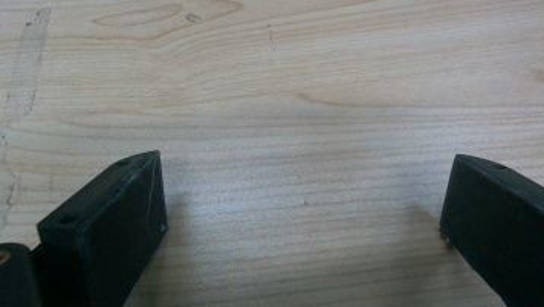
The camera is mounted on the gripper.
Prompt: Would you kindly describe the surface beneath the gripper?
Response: It is a flat, pale surface with a visible wood grain pattern.

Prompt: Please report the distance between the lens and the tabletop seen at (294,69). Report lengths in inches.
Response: Estimated at 5.0 inches.

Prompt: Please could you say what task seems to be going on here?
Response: No clear task can be seen, as the gripper is open over a surface with no objects to pick up.

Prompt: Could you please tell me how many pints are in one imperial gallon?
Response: Eight pints

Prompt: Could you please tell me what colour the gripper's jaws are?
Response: Black

